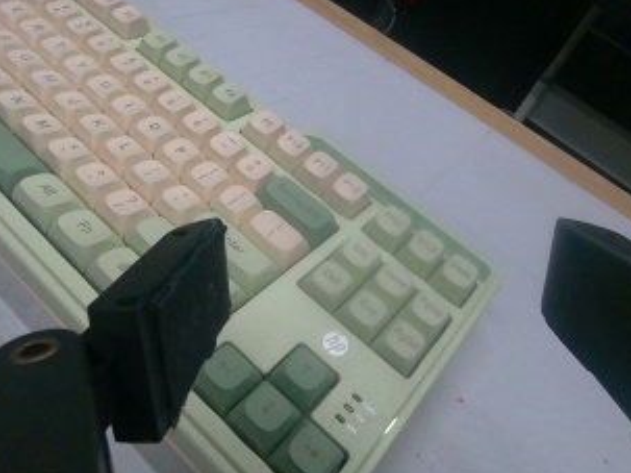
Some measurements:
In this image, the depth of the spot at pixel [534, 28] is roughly 142.8 cm.
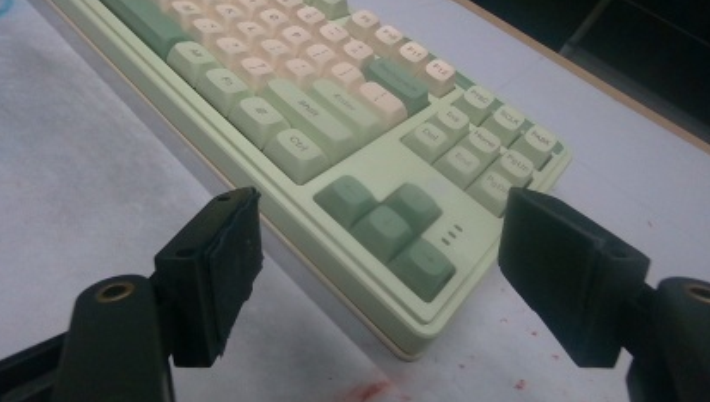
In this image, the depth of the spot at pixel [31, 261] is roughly 11.8 cm.
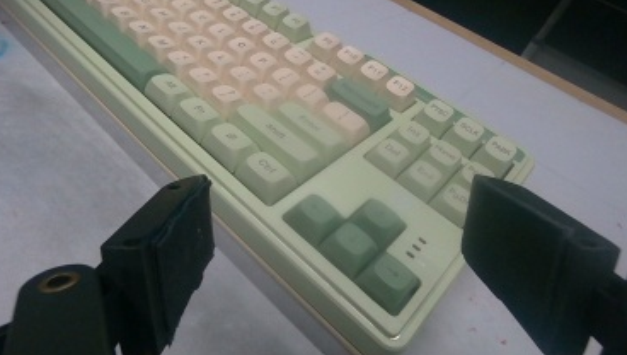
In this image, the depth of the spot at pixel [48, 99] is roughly 19.4 cm.
